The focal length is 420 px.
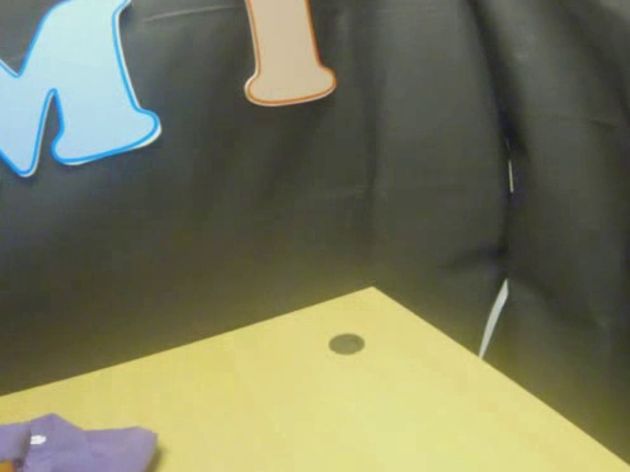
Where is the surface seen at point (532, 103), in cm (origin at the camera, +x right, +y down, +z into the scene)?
(34.5, -25.2, 55.2)

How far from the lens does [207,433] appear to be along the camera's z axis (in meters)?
0.426

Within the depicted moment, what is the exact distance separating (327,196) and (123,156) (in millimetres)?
327

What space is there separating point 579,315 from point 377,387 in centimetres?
37.5

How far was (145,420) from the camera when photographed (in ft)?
1.482

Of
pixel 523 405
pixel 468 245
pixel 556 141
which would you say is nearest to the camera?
pixel 523 405

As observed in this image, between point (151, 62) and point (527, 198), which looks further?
point (527, 198)

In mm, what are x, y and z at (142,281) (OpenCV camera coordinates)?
(-263, 73, 583)

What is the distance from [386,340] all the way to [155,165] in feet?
1.472

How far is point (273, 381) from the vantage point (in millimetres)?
524

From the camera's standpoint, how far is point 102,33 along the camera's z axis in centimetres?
45.6

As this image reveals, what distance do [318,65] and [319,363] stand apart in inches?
20.23

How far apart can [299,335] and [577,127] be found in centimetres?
58.5

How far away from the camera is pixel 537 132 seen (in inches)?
22.12

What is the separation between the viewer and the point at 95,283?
55.1 cm

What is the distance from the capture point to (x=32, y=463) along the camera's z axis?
34.1 cm

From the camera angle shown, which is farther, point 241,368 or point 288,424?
point 241,368

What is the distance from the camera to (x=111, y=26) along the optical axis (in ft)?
1.500

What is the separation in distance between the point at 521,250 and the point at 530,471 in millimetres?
443

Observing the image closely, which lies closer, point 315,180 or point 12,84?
point 12,84

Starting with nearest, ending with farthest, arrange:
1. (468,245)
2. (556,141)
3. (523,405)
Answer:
(523,405), (556,141), (468,245)

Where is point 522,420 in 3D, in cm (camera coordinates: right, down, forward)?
(25.3, 22.5, 38.7)

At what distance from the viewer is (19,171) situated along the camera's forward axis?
46.5 centimetres
